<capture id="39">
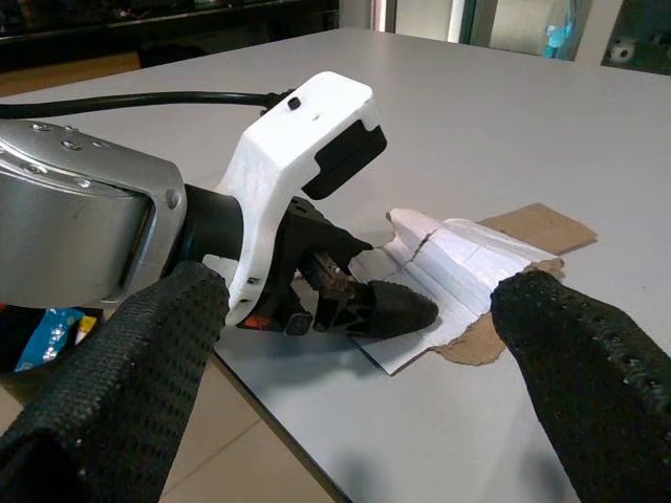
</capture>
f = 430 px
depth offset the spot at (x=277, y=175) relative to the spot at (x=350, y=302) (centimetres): -4
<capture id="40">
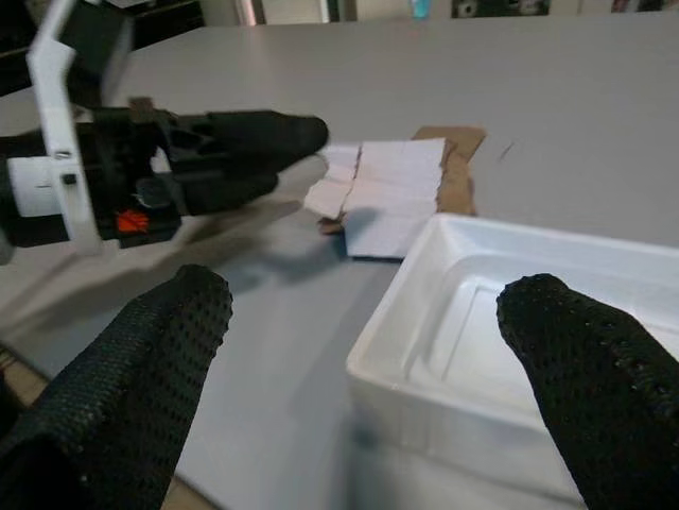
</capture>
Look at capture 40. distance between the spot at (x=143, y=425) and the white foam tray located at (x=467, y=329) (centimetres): 16
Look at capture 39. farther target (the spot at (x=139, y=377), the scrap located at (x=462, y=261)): scrap located at (x=462, y=261)
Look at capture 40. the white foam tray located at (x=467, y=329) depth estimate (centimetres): 20
